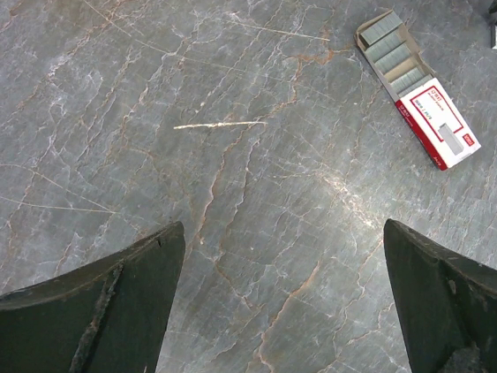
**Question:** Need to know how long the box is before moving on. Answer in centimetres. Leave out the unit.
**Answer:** 13.7

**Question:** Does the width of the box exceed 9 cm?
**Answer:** no

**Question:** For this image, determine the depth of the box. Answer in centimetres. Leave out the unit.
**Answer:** 29.1

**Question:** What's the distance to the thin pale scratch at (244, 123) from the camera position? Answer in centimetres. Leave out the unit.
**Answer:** 26.8

